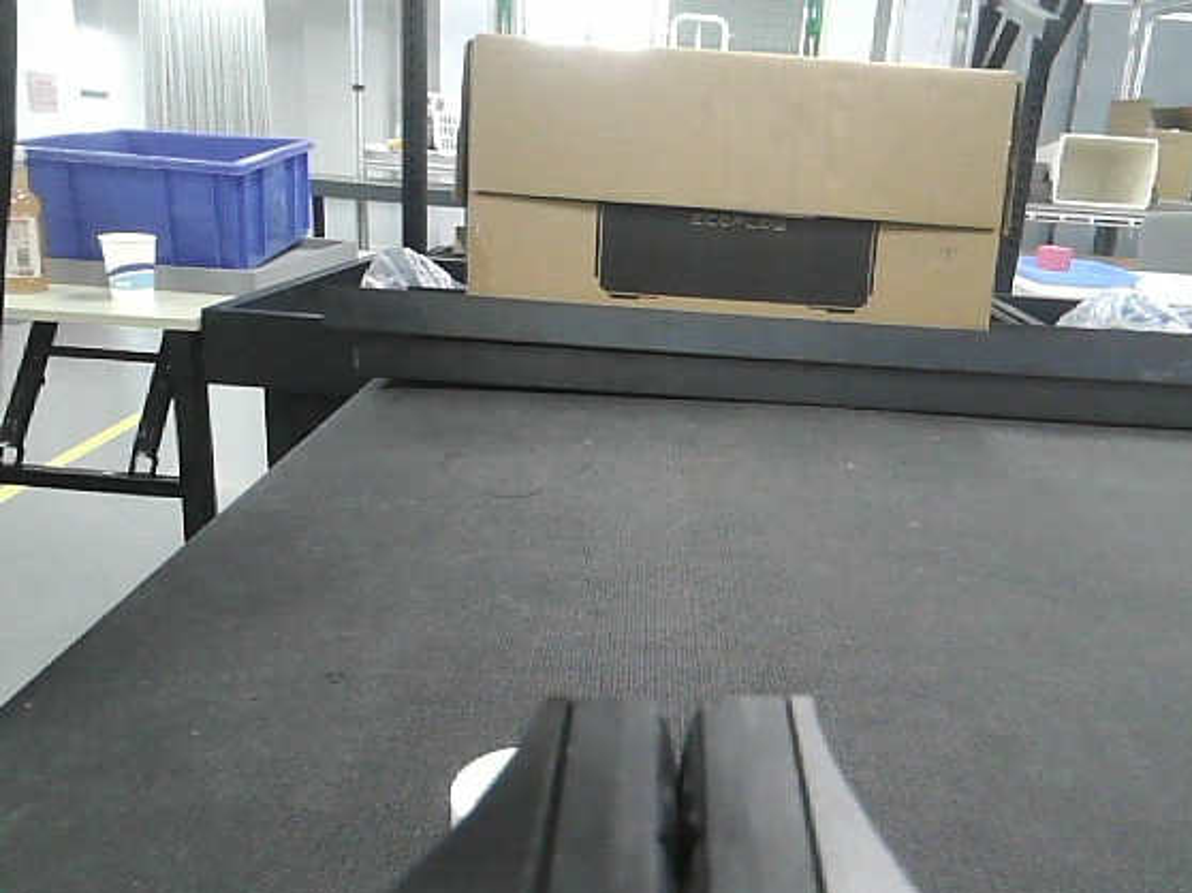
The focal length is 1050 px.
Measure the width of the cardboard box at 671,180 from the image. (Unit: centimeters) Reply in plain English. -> The estimated width of the cardboard box at 671,180 is 21.6 centimeters.
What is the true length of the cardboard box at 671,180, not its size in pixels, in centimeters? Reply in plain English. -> The physical length of the cardboard box at 671,180 comes to roughly 46.5 centimeters.
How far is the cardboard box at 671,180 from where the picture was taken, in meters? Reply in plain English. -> From the lens, the cardboard box at 671,180 is about 0.896 meters away.
